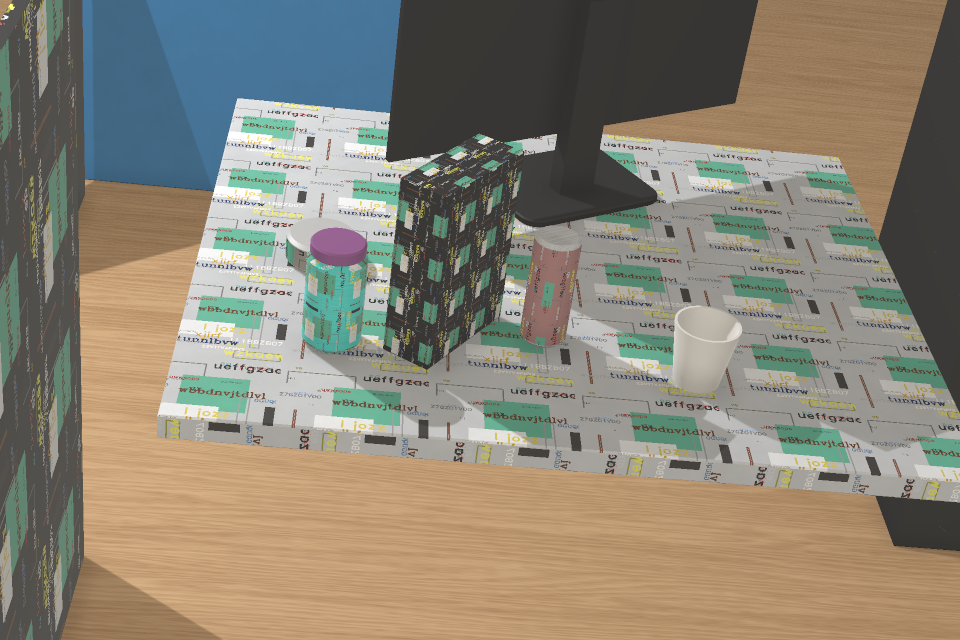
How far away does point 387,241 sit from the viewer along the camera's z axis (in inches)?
77.92

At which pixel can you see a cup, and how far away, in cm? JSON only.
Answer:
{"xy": [703, 347], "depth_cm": 173.2}

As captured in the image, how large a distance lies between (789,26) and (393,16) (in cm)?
207.9

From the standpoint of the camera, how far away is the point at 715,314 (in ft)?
5.86

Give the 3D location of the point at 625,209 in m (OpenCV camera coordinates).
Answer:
(0.193, -0.147, 2.121)

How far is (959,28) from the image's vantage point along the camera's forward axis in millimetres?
2915

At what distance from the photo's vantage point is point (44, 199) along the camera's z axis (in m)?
2.12

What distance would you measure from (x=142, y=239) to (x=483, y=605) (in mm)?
1366

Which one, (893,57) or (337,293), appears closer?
(337,293)

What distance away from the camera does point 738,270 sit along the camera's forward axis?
6.637 feet

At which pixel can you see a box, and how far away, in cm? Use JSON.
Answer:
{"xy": [451, 249], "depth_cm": 168.8}

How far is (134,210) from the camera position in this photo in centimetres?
375.6

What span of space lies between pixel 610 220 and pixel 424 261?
473 mm

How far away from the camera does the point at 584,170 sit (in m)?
2.12

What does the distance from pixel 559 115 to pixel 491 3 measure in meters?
0.21

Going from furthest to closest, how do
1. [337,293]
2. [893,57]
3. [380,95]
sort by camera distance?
[893,57] > [380,95] > [337,293]

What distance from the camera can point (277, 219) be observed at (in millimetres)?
1993

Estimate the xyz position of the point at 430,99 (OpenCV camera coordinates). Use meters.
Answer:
(-0.061, -0.270, 1.954)

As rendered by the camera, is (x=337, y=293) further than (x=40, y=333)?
No
